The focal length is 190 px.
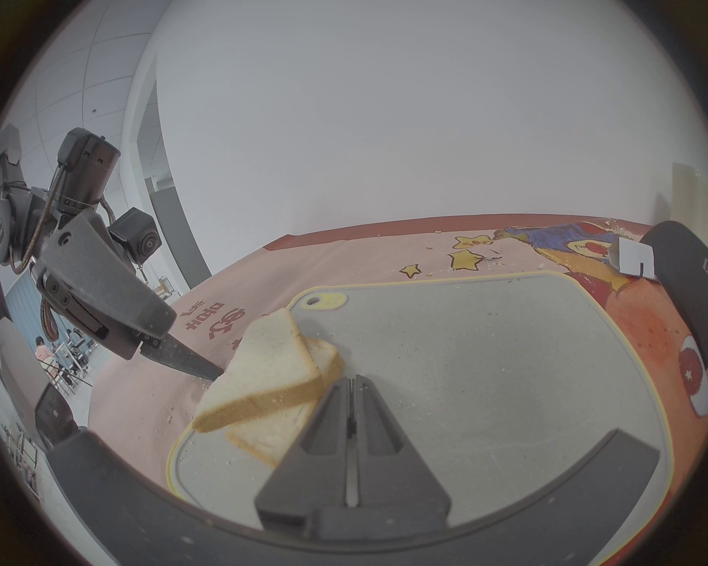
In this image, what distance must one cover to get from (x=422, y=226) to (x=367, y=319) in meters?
0.257

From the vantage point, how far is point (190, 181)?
2.052 feet

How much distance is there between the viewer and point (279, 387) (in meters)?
0.068

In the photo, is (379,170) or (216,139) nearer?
(379,170)

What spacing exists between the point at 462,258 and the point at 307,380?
19.0 cm

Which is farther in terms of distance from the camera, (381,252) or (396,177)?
(396,177)

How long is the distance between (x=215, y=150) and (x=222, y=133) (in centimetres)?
7.5

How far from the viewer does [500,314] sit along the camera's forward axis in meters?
0.104

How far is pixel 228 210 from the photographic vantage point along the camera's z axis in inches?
24.51

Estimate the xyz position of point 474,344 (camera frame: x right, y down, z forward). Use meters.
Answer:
(0.068, 0.035, 0.093)

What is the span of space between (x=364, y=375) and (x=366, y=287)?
0.303ft

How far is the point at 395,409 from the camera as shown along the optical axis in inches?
2.95

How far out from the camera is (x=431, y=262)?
0.639ft

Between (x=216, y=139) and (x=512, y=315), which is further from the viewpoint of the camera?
(x=216, y=139)

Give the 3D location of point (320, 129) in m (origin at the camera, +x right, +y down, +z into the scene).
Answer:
(-0.074, -0.350, 0.359)

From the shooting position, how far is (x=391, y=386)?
86 millimetres

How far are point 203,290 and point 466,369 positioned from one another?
17.41 inches

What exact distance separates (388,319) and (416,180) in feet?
1.074

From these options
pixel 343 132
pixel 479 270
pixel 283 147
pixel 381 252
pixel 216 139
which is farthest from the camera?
pixel 216 139

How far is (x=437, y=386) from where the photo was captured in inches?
3.10

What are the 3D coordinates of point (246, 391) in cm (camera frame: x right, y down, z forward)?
(-4.6, 4.7, 6.8)

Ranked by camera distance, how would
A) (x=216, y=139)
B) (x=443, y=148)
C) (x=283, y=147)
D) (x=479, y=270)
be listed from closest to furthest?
(x=479, y=270)
(x=443, y=148)
(x=283, y=147)
(x=216, y=139)

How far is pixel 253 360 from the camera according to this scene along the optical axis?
8.6 cm
